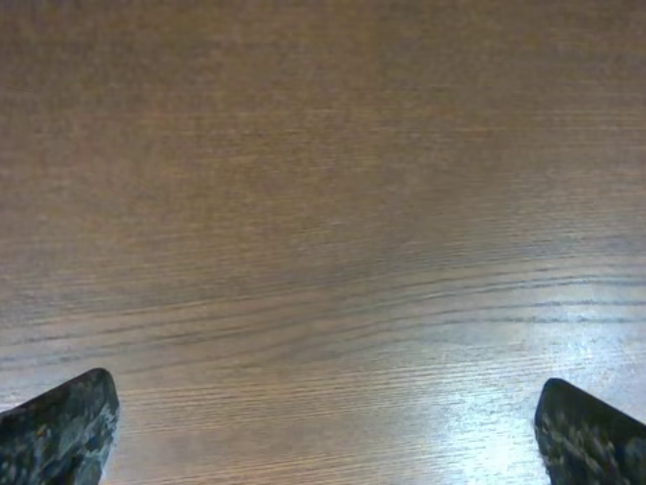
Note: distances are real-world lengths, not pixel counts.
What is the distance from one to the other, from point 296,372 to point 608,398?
0.593ft

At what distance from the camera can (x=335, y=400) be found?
0.221 m

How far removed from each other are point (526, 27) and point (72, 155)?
208 millimetres

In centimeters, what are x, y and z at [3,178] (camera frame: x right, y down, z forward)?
(-13.1, -2.6, 18.2)

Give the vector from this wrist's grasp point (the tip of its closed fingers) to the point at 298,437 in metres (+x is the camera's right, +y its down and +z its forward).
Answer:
(-0.015, 0.065, 0.127)

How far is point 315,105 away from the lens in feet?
0.631

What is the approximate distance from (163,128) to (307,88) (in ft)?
0.209

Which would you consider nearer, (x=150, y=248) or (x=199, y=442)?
(x=150, y=248)

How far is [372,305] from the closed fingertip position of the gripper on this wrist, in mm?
120

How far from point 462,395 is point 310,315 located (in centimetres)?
9.5

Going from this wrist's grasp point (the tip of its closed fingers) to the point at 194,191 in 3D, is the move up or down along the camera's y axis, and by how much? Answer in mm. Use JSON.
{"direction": "up", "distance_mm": 56}

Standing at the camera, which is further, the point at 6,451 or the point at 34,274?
the point at 34,274

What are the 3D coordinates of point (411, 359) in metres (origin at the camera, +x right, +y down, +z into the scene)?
(0.045, 0.059, 0.222)

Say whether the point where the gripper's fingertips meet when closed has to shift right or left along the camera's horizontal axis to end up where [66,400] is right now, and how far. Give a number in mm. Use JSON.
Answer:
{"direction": "left", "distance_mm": 47}

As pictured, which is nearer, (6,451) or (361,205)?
(6,451)

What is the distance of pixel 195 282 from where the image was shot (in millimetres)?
200

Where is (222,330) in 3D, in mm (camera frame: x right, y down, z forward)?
(-47, 41, 206)

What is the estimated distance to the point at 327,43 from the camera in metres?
0.188

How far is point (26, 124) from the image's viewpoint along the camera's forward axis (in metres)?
0.180

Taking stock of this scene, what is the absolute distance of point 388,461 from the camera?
0.762 ft

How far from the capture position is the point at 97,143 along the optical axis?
0.184 metres

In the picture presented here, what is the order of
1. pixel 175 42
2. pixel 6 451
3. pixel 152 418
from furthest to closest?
pixel 152 418 > pixel 175 42 > pixel 6 451

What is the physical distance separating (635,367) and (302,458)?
194mm

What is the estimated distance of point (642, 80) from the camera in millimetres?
209

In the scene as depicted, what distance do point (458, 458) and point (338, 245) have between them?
140 mm

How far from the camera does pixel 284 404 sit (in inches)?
8.58

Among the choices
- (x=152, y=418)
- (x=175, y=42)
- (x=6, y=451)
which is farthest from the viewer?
(x=152, y=418)
